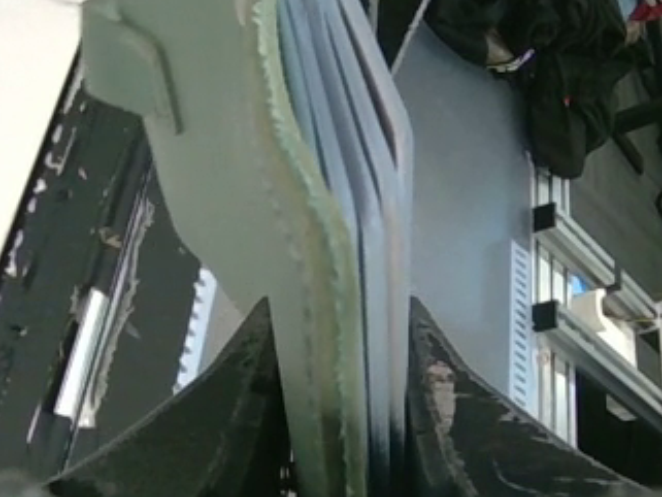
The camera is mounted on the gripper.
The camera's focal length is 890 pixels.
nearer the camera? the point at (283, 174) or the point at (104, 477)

the point at (104, 477)

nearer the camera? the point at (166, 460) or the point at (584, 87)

the point at (166, 460)

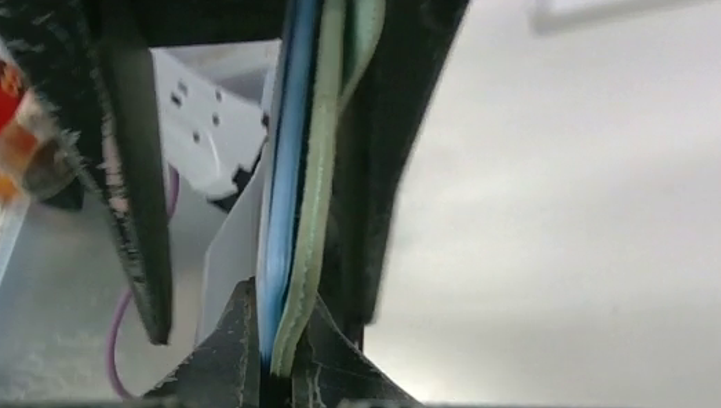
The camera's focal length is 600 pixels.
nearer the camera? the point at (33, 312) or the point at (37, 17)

the point at (37, 17)

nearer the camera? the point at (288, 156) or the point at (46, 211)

the point at (288, 156)

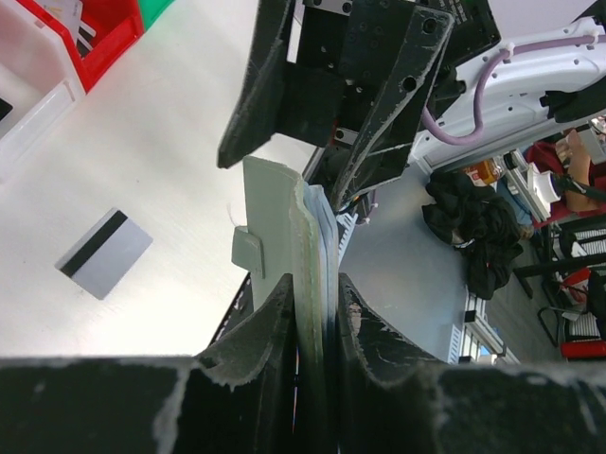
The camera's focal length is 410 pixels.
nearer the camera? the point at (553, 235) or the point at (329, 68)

the point at (329, 68)

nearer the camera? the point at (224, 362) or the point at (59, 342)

the point at (224, 362)

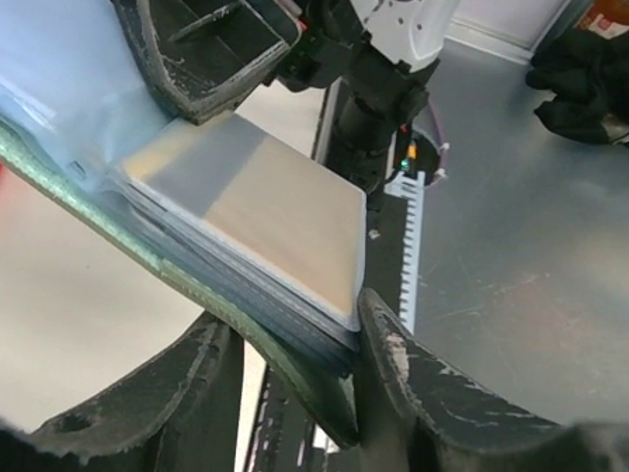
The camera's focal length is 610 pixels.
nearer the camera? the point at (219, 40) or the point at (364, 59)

the point at (219, 40)

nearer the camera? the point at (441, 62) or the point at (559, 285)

the point at (559, 285)

